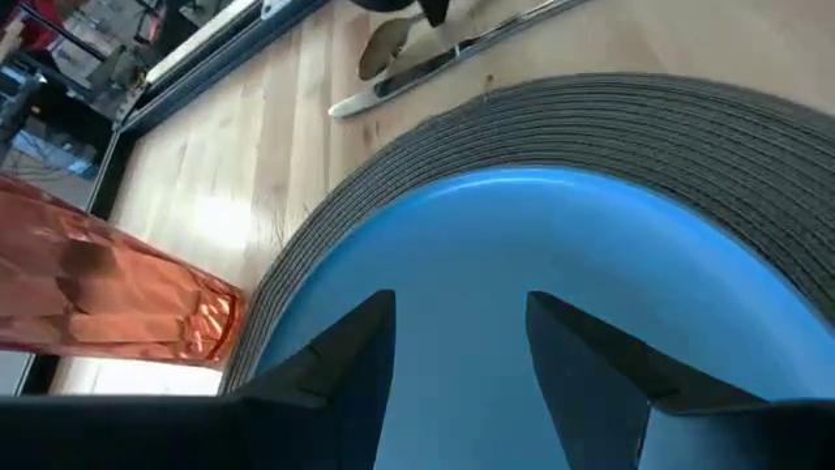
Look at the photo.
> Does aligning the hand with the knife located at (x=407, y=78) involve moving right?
No
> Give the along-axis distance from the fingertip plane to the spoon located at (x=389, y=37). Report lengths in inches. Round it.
Approx. 12 inches.
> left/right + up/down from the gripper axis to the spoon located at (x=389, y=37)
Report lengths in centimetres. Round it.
It's 4 centimetres left and 9 centimetres up.
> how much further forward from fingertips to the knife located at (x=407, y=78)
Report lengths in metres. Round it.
Around 0.25 metres forward.
